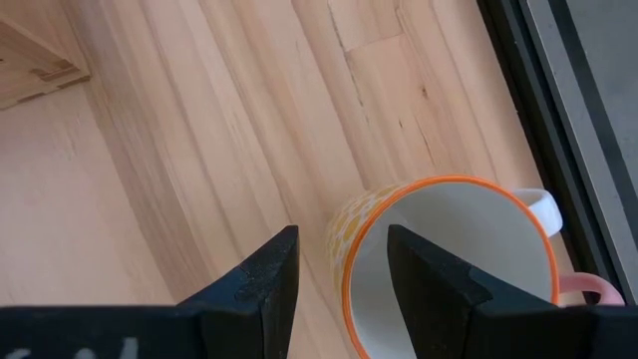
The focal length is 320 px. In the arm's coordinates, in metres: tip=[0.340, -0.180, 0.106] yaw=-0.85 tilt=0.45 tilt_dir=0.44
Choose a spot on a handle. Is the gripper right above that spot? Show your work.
Handle: at (539, 199)
Spot straight below the gripper: (346, 236)
Error right in the picture ≈ 0.088 m
Error up in the picture ≈ 0.013 m
Picture right, in the arm's axes = (cos(yaw), sin(yaw)) = (cos(-0.85), sin(-0.85)) = (0.660, -0.751)
Picture up, in the arm's axes = (-sin(yaw), cos(yaw)) = (0.751, 0.660)
Move = error right * picture right + error up * picture up = 0.088 * (0.660, -0.751) + 0.013 * (0.751, 0.660) = (0.068, -0.058) m
Target = tip + move = (0.340, -0.180) + (0.068, -0.058) = (0.408, -0.238) m
Length of the move = sqrt(0.068^2 + (-0.058)^2) = 0.089 m
Lined up (within 0.02 m)? 0.089 >= 0.02, so no
